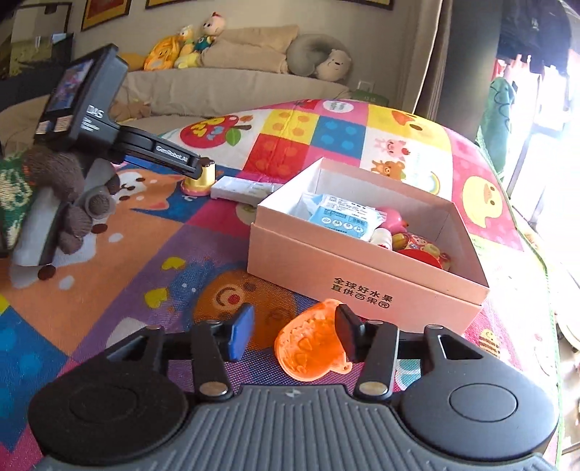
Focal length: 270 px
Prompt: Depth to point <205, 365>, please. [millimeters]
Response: Close to 65 millimetres.

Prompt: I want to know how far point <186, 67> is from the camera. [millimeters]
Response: Its depth is about 1125 millimetres.

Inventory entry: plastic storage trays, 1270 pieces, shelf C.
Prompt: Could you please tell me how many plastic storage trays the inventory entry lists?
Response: 1270 pieces

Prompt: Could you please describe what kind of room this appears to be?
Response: It appears to be a living room, with a sofa and curtains in the background.

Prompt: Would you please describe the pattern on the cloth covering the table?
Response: The cloth has a multicoloured patchwork of panels with dots and cartoon animal figures.

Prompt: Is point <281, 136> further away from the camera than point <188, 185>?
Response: Yes.

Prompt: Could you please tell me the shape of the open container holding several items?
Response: The open container is rectangular.

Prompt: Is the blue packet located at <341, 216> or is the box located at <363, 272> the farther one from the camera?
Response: The blue packet is further away.

